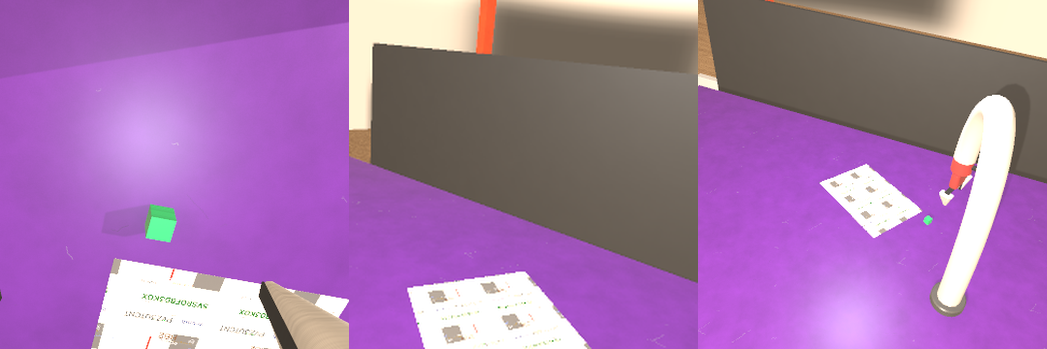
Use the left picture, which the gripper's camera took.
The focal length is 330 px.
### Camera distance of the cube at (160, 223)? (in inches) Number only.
9.0

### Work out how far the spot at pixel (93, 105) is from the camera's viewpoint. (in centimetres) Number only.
20.8

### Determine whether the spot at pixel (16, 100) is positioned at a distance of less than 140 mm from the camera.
no

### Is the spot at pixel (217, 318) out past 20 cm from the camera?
yes

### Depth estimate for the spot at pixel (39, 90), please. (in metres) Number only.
0.200

